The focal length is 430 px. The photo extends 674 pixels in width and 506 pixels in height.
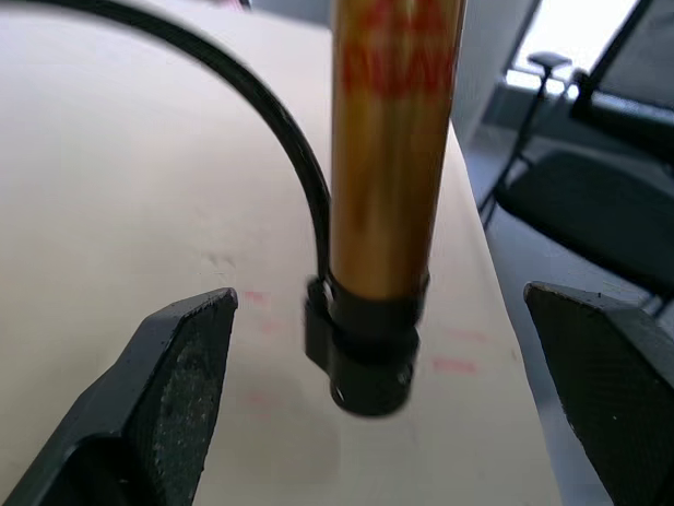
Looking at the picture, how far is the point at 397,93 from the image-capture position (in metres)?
0.076

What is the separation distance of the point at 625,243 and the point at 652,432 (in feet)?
3.155

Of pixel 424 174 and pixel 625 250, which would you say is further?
pixel 625 250

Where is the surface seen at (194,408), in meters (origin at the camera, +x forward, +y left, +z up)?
(0.075, 0.025, -0.027)

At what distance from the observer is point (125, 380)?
0.062m

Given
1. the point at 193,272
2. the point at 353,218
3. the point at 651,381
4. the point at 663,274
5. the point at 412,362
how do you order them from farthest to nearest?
the point at 663,274
the point at 193,272
the point at 412,362
the point at 353,218
the point at 651,381

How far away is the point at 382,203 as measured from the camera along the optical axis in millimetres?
81

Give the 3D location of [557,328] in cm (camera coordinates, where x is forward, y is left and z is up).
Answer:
(9.0, -4.7, -1.6)

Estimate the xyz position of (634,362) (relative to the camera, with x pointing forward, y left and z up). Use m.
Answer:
(0.066, -0.047, -0.017)

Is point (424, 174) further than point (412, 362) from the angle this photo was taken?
No

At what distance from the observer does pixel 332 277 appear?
0.094 metres

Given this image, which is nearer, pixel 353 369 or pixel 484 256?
pixel 353 369

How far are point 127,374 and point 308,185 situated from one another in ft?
0.199

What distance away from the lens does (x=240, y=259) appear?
0.664ft

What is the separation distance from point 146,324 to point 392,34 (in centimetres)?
6.4

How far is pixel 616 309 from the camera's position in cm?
7.5

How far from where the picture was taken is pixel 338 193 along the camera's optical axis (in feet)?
0.278

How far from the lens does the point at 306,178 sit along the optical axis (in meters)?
0.107

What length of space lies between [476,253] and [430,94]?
179mm

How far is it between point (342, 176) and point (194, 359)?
0.140 feet

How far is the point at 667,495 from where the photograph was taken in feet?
0.200

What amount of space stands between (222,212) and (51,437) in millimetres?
175

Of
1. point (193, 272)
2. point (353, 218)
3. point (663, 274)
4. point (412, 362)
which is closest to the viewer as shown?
point (353, 218)
